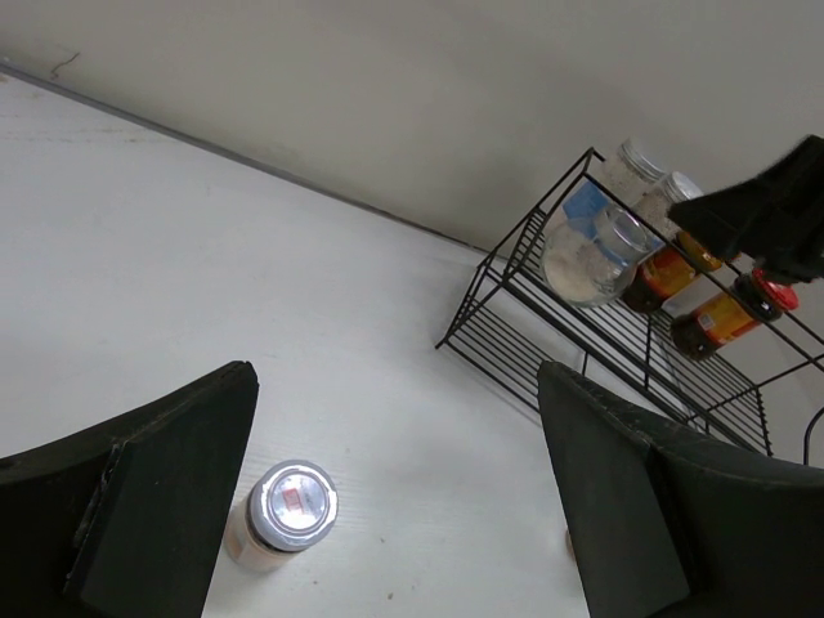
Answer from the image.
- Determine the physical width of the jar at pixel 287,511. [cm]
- 5.5 centimeters
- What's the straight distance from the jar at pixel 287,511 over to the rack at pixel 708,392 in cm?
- 84.7 centimeters
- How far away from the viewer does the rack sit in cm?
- 91.4 centimeters
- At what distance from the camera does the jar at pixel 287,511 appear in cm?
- 34.1 centimeters
